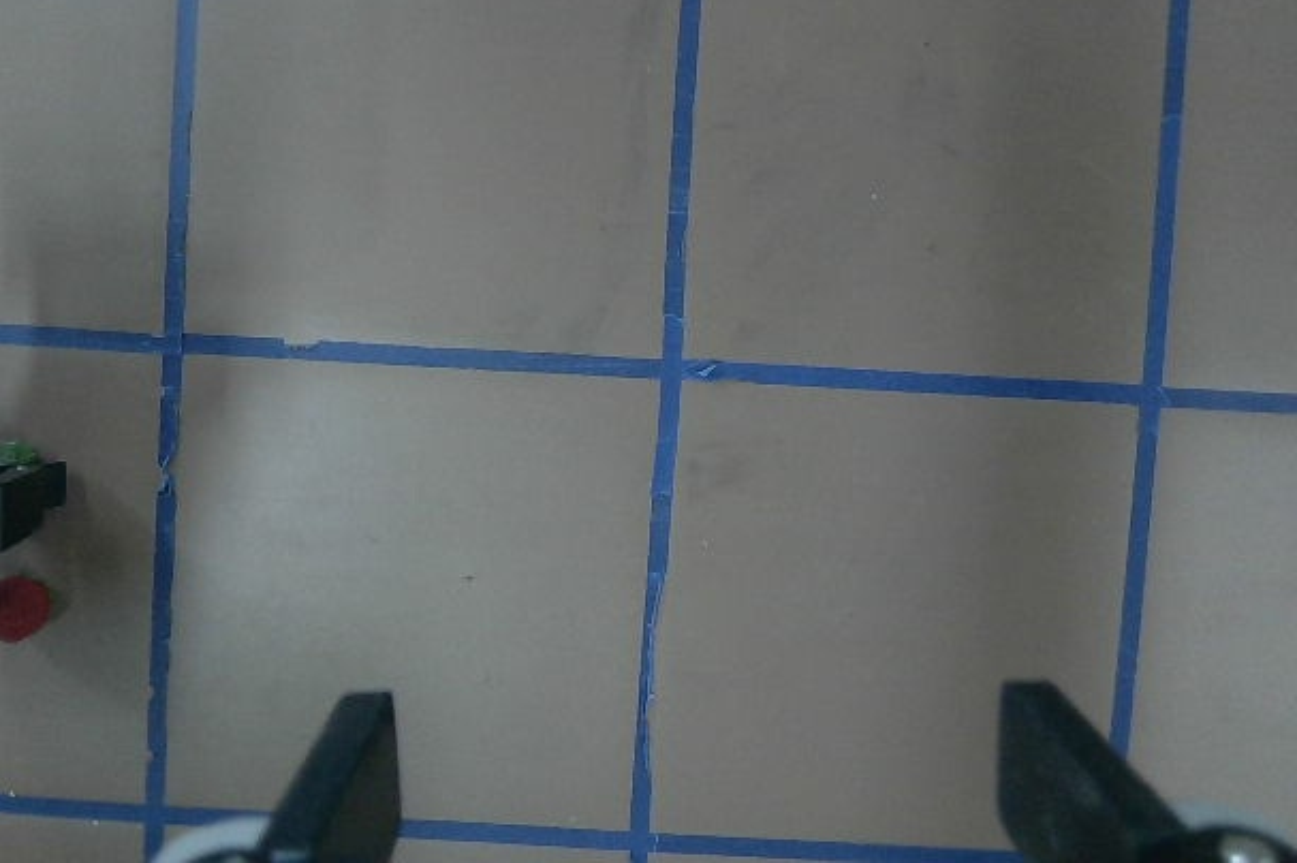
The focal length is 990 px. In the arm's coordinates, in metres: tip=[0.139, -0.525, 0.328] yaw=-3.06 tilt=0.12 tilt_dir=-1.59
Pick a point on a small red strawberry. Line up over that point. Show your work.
Small red strawberry: pixel (11, 607)
Spot straight below the gripper: (641, 480)
Error right in the picture ≈ -0.301 m
Error up in the picture ≈ -0.051 m
Picture right, in the arm's axes = (cos(yaw), sin(yaw)) = (cos(-3.06), sin(-3.06)) = (-0.997, -0.082)
Picture up, in the arm's axes = (-sin(yaw), cos(yaw)) = (0.082, -0.997)
Move = error right × picture right + error up × picture up = -0.301 × (-0.997, -0.082) + (-0.051) × (0.082, -0.997) = (0.296, 0.076) m
Target = tip + move = (0.139, -0.525) + (0.296, 0.076) = (0.435, -0.449) m
Distance to move = √(0.296² + 0.076²) = 0.306 m
Lined up before moving (within 0.02 m)? 0.306 ≥ 0.02, so no
